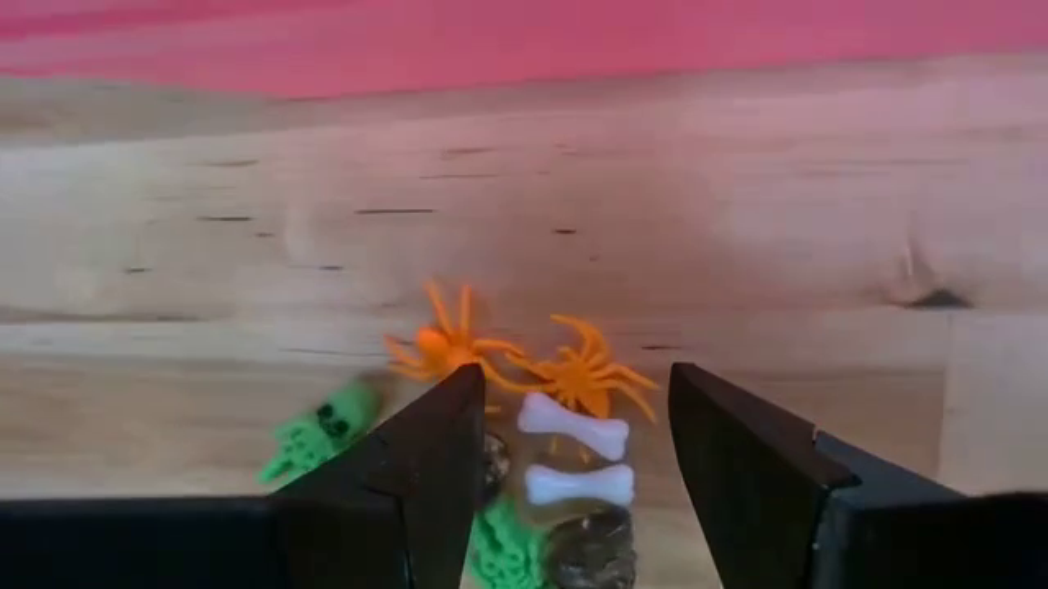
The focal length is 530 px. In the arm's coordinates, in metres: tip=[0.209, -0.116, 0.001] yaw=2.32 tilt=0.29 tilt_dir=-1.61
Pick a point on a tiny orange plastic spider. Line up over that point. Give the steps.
Tiny orange plastic spider: pixel (583, 377)
Going straight down, the gripper lands at: (590, 370)
Gap right in the picture ≈ -0.001 m
Gap up in the picture ≈ -0.001 m
Picture right, in the arm's axes = (cos(yaw), sin(yaw)) = (cos(2.32), sin(2.32)) = (-0.681, 0.732)
Picture up, in the arm's axes = (-sin(yaw), cos(yaw)) = (-0.732, -0.681)
Move = gap right × picture right + gap up × picture up = -0.001 × (-0.681, 0.732) + (-0.001) × (-0.732, -0.681) = (0.001, 0.000) m
Goal = tip + move = (0.209, -0.116) + (0.001, 0.000) = (0.210, -0.116) m
Length of the move = √(0.001² + 0.000²) = 0.001 m
Lined up before the move (within 0.02 m)? 0.001 < 0.02, so yes
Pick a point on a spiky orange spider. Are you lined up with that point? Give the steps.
Spiky orange spider: pixel (449, 349)
Going straight down, the gripper lands at: (590, 370)
Gap right in the picture ≈ -0.033 m
Gap up in the picture ≈ 0.002 m
Picture right, in the arm's axes = (cos(yaw), sin(yaw)) = (cos(2.32), sin(2.32)) = (-0.681, 0.732)
Picture up, in the arm's axes = (-sin(yaw), cos(yaw)) = (-0.732, -0.681)
Move = gap right × picture right + gap up × picture up = -0.033 × (-0.681, 0.732) + 0.002 × (-0.732, -0.681) = (0.021, -0.026) m
Goal = tip + move = (0.209, -0.116) + (0.021, -0.026) = (0.230, -0.142) m
Length of the move = √(0.021² + (-0.026)²) = 0.033 m
Lined up (within 0.02 m)? 0.033 ≥ 0.02, so no
